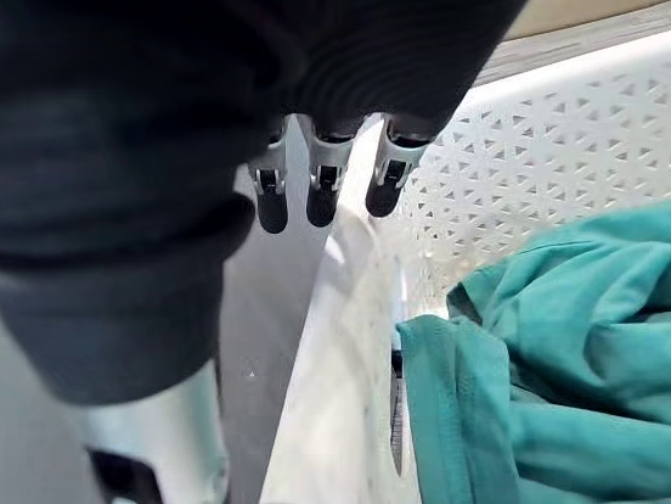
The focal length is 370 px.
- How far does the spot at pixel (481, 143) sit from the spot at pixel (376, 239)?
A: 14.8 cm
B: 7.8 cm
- B: 7.8 cm
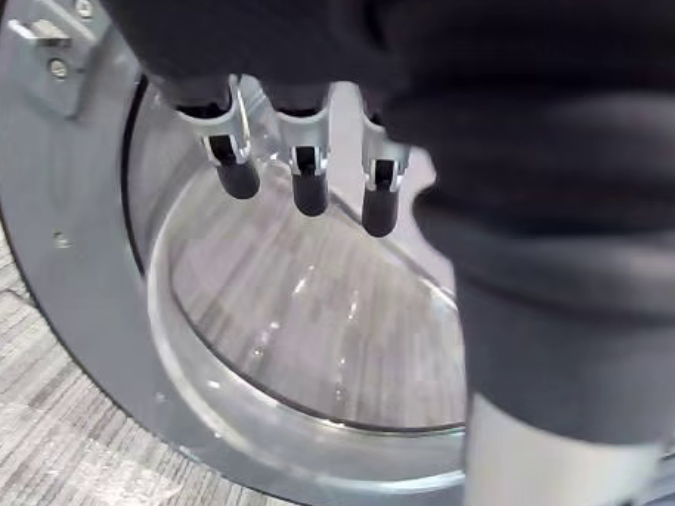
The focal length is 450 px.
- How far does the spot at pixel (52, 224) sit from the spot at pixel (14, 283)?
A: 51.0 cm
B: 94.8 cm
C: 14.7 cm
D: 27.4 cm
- A: 51.0 cm
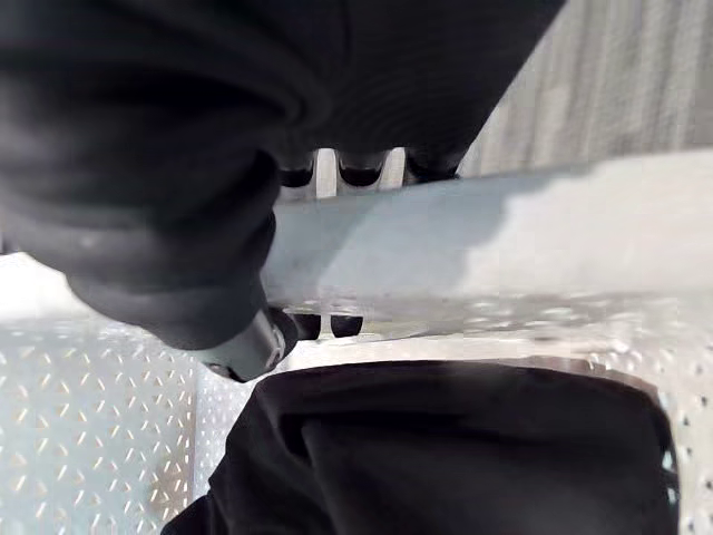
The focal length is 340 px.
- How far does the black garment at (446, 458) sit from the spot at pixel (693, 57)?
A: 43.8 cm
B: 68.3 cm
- B: 68.3 cm
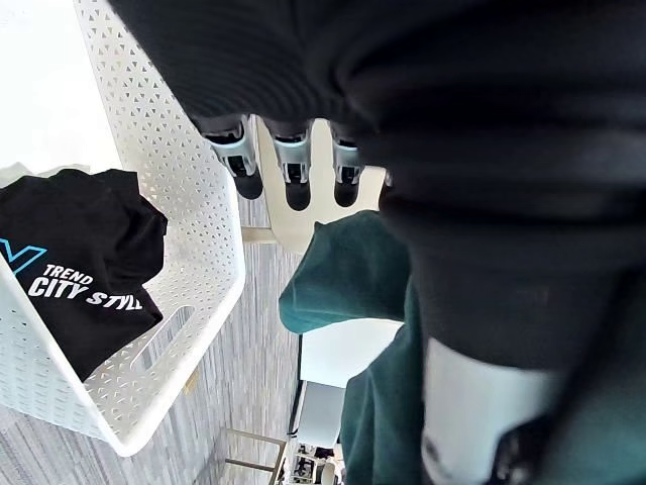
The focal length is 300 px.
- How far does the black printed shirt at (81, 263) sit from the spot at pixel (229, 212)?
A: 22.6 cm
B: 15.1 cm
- B: 15.1 cm
